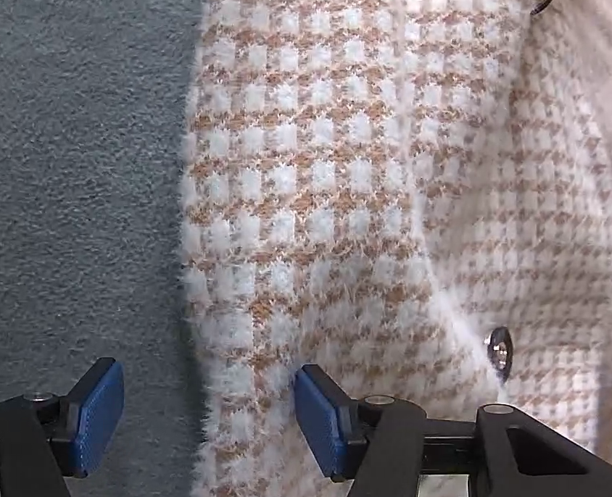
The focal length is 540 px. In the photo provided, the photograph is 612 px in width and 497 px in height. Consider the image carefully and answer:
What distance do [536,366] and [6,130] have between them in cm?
22.2

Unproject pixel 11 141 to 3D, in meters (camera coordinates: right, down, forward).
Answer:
(-0.086, -0.032, 0.141)

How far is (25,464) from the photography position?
0.075 metres

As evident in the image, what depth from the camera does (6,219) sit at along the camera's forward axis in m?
0.141

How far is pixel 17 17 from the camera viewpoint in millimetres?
138

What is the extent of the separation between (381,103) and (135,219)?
0.084 metres

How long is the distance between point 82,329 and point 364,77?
110mm

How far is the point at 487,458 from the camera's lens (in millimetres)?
87

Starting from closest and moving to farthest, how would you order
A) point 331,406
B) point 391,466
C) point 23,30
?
point 391,466, point 331,406, point 23,30

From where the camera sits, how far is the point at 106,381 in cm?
12.0

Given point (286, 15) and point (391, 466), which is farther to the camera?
point (286, 15)

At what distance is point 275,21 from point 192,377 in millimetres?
116

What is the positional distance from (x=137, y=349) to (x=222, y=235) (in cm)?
6.6

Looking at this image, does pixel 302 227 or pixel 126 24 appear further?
pixel 126 24

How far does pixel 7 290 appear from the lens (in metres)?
0.142

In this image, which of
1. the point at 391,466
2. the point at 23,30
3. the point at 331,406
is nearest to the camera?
the point at 391,466

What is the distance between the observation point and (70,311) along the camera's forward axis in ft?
0.501

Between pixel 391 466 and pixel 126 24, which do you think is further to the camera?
pixel 126 24

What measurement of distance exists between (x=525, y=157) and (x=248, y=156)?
129 mm

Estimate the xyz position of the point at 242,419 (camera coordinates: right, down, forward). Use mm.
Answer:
(-15, 44, 133)

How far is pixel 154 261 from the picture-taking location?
0.167 metres

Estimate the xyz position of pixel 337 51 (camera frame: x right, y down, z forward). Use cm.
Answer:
(0.9, -4.9, 12.8)

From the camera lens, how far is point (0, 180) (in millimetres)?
140
